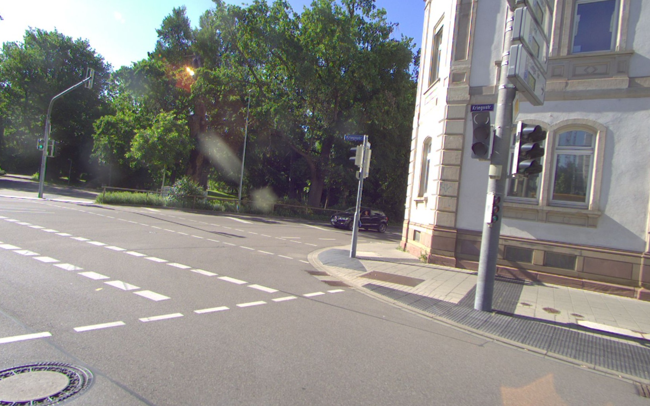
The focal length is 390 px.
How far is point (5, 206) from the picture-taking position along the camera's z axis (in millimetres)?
14075

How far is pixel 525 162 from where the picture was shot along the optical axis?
20.9 feet

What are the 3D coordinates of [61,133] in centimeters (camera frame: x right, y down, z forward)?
(-3362, -859, 4850)

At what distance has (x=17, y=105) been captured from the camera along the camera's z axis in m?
44.7

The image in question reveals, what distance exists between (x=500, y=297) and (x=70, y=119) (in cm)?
5192

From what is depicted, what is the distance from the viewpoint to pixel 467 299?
7.56m

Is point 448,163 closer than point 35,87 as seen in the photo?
Yes

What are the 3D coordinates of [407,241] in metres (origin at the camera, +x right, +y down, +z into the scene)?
(3.00, 1.36, 14.42)

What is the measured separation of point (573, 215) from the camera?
385 inches

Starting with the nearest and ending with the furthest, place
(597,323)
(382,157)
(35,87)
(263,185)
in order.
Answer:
(597,323) → (382,157) → (35,87) → (263,185)

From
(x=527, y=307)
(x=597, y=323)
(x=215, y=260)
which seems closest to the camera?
(x=597, y=323)

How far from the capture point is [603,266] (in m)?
9.42

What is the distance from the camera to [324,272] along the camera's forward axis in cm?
901

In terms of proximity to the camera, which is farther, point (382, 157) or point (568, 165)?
point (382, 157)

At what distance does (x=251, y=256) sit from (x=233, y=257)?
701mm

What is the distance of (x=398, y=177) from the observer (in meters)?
38.7

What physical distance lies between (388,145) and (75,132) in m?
49.0

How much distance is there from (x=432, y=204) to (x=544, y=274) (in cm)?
331

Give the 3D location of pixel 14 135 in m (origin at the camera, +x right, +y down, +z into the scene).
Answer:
(-44.20, -9.19, 53.84)

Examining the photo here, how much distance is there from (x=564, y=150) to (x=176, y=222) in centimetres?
1375

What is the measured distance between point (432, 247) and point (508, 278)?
6.79 ft

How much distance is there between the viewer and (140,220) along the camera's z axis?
14.8 meters

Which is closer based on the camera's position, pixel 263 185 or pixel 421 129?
pixel 421 129
